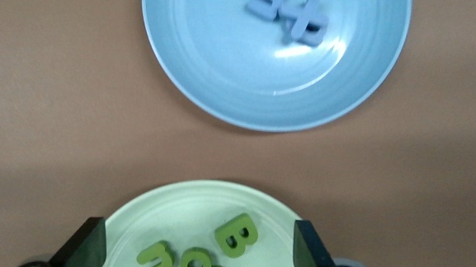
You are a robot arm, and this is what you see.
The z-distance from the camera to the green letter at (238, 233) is 24.1cm.
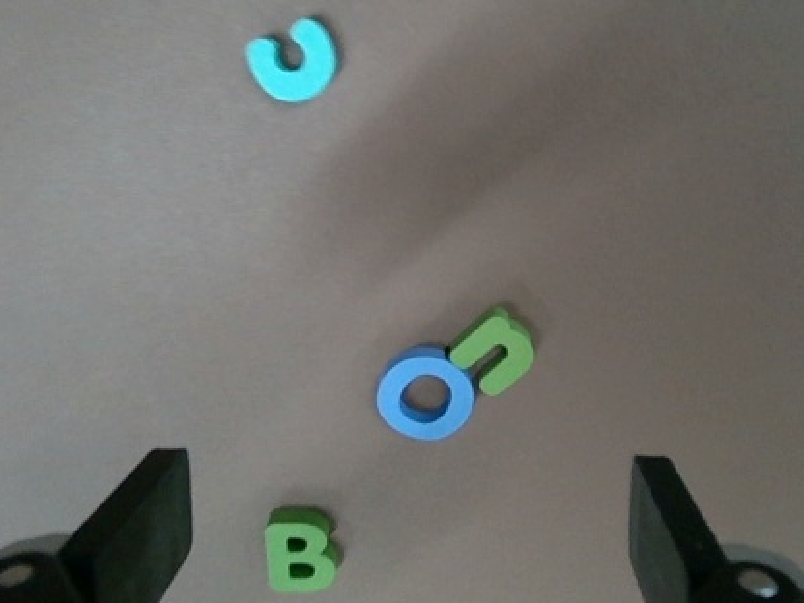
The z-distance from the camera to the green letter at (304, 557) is 27.5cm.
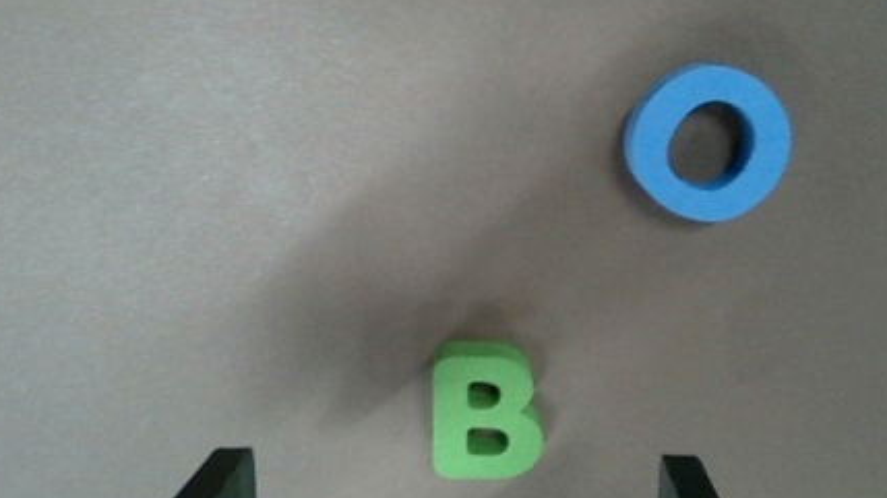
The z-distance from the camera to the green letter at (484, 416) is 18.4cm.
